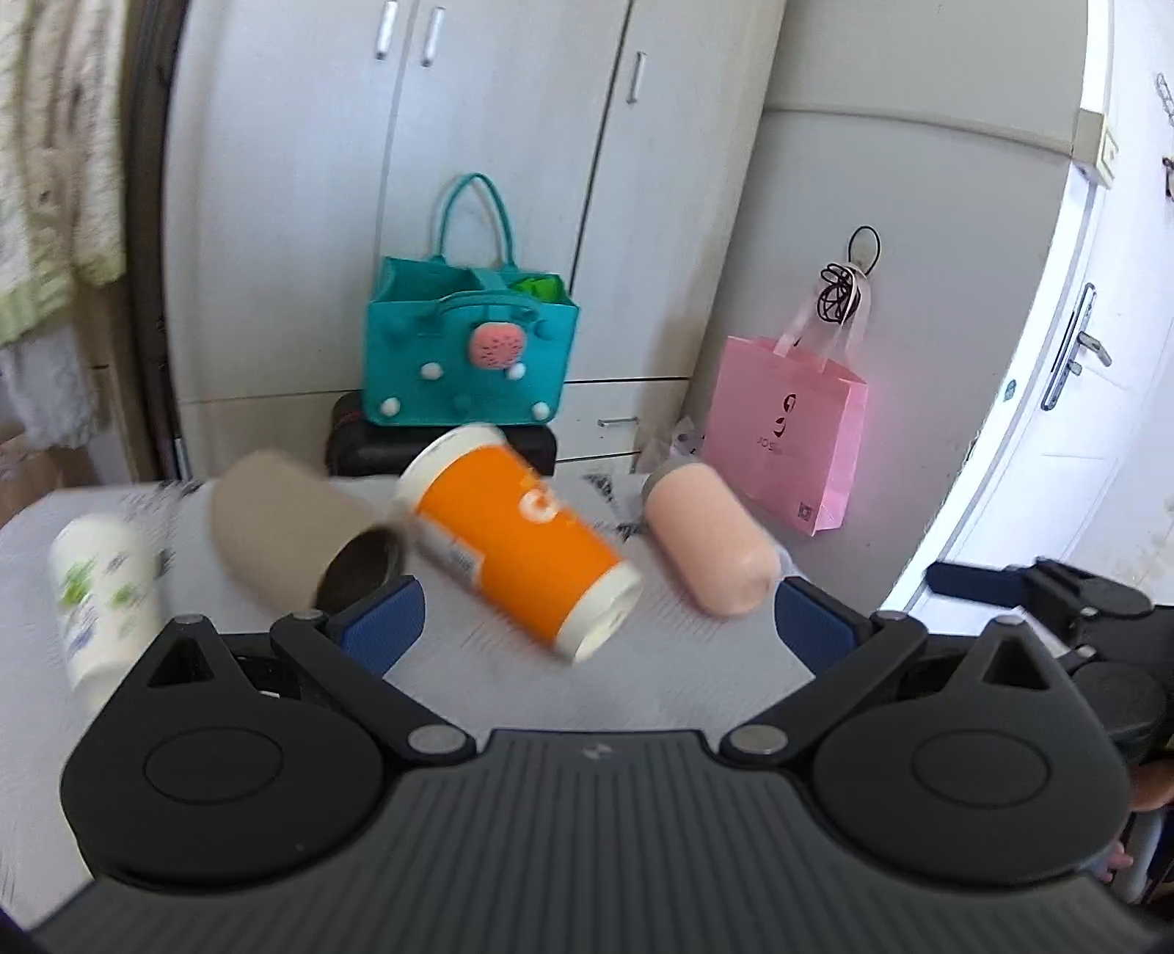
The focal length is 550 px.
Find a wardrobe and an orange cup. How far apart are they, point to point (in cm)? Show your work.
Wardrobe: at (323, 127), depth ≈ 61.6 cm
Orange cup: at (486, 514), depth ≈ 28.6 cm
Offset in the image plane ≈ 60.3 cm
Depth offset = 61.6 - 28.6 = 33.0 cm
Distance = √(offset in the image plane² + depth offset²) = √(60.3² + 33.0²) = 68.7 cm
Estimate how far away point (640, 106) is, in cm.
81.8
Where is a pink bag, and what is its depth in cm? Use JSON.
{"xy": [784, 428], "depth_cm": 88.2}
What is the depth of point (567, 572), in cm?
27.1
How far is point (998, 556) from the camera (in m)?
0.88
